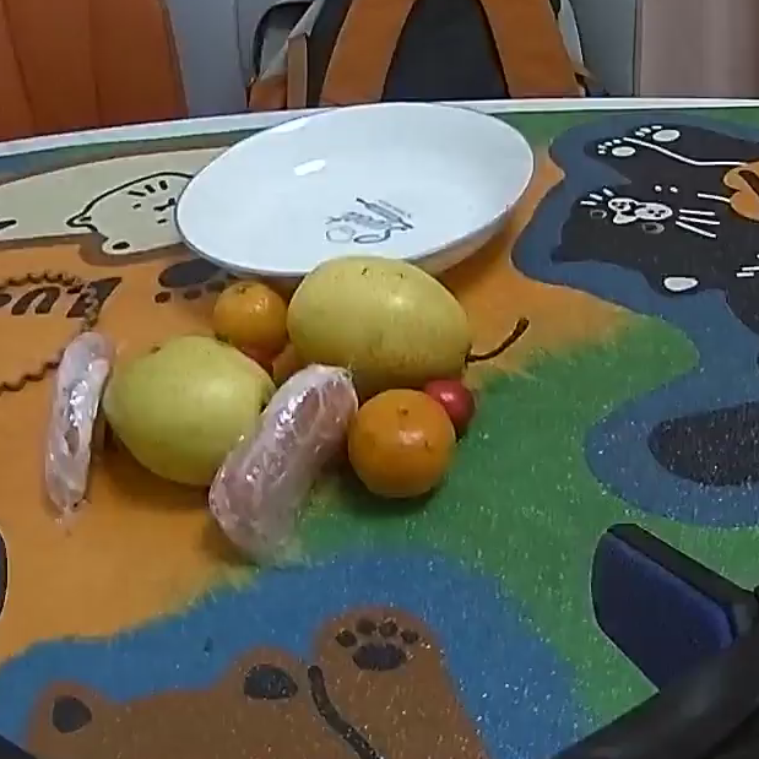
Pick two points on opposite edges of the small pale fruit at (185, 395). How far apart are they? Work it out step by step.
True size ≈ 6.2 cm
Edges: (135, 459), (227, 345)
Size in the image = √((227 − 135)² + (459 − 345)²) = 146 px
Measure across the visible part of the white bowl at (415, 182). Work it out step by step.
True size ≈ 20.5 cm
Edges: (179, 200), (529, 179)
Size in the image = √((529 − 179)² + (200 − 179)²) = 351 px
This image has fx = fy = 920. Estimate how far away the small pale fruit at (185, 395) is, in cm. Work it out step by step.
Depth = focal length × true size / size in the image = 920 × 6.2 / 146 = 39.1 cm
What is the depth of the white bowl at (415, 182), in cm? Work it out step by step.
Depth = focal length × true size / size in the image = 920 × 20.5 / 351 = 53.7 cm
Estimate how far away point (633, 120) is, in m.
0.608
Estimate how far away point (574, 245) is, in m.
0.494
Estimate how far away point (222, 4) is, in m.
1.306
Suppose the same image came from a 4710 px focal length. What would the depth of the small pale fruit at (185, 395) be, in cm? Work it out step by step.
Depth = focal length × true size / size in the image = 4710 × 6.2 / 146 = 200.0 cm
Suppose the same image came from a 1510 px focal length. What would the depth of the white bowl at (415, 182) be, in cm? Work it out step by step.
Depth = focal length × true size / size in the image = 1510 × 20.5 / 351 = 88.2 cm
